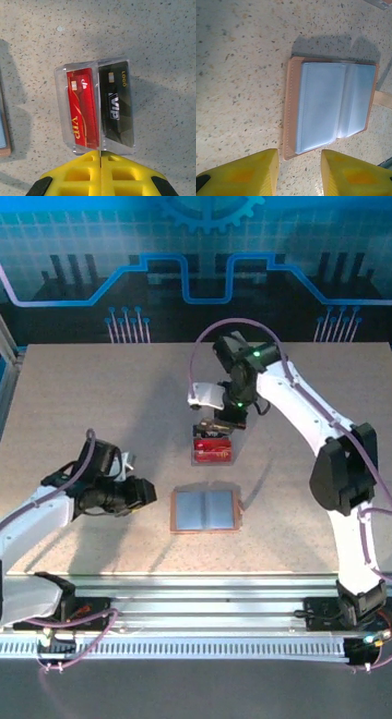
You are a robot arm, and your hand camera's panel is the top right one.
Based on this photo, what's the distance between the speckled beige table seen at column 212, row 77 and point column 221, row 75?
0.6 cm
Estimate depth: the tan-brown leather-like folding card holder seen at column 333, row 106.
19.6 cm
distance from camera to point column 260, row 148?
16.5 cm
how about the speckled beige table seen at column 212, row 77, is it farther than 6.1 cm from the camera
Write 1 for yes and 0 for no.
1
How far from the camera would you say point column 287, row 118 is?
16.8 cm
